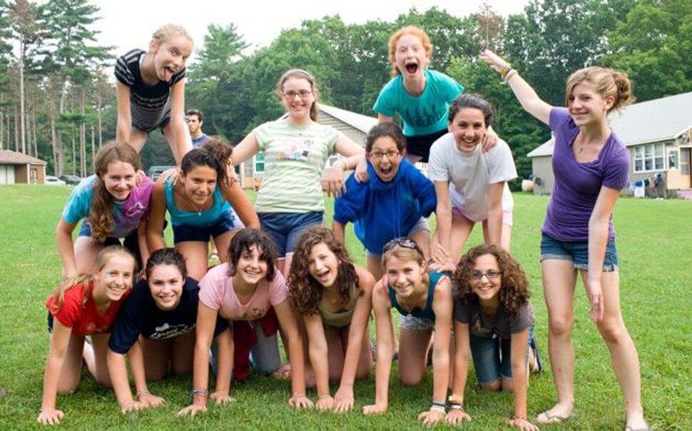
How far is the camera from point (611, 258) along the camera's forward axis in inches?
171

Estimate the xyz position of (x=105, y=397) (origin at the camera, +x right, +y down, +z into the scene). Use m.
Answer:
(-1.80, 1.37, 4.94)

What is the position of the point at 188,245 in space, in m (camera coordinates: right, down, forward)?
(-1.31, 0.25, 5.46)

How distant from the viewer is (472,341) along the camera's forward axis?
16.9 ft

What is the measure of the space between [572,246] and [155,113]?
3.60 m

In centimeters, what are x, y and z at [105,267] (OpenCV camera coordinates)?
(-169, 37, 462)

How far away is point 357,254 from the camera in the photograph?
12.6 meters

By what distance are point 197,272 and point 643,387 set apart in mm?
3643

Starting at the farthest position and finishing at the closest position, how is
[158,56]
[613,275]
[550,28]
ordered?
[550,28] → [158,56] → [613,275]

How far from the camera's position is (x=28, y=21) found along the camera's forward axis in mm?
56500

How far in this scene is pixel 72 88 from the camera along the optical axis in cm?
7138

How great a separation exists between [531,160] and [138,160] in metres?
48.5

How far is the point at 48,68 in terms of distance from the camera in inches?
2329

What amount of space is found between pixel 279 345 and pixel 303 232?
6.19ft

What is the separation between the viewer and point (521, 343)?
459 centimetres

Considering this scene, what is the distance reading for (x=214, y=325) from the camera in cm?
484

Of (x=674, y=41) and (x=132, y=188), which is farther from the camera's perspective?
(x=674, y=41)

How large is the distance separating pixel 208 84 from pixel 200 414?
64.4 metres

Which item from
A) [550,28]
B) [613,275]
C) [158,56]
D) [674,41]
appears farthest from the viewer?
[550,28]

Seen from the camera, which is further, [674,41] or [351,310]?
[674,41]

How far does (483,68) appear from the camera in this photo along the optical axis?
54.5m

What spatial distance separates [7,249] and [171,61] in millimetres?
10353
